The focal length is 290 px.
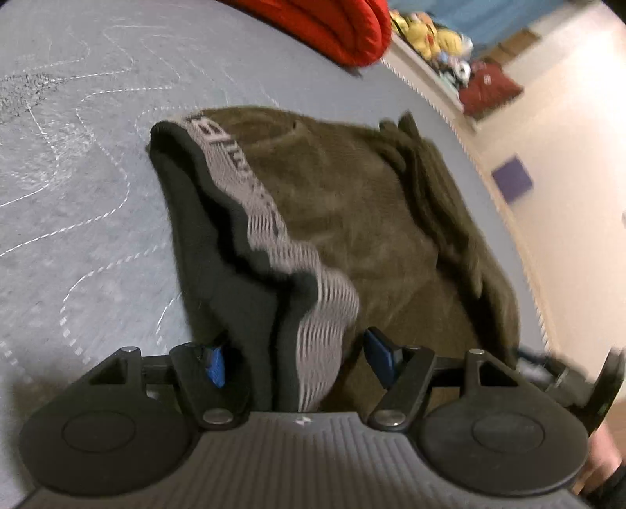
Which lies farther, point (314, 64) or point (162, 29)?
point (314, 64)

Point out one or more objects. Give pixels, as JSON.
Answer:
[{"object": "pants", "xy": [352, 204]}]

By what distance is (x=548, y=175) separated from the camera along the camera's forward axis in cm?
111.8

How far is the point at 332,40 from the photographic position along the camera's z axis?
0.525 metres

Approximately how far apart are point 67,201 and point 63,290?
5.6cm

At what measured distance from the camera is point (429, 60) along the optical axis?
111.8cm

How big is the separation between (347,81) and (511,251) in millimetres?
784

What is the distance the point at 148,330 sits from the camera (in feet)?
0.444

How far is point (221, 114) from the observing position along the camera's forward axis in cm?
20.0

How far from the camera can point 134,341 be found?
128 mm

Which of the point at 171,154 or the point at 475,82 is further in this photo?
the point at 475,82

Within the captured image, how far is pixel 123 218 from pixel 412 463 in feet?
0.591

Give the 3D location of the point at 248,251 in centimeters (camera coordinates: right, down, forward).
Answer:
(-2.7, -0.5, 14.0)

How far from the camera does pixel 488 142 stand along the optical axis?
1.385m

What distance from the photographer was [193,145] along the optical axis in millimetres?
155

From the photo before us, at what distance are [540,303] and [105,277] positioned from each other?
47.37 inches

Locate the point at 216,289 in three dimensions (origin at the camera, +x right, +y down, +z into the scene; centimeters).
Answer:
(-4.4, 1.4, 14.2)

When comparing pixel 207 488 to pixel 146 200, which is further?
pixel 146 200
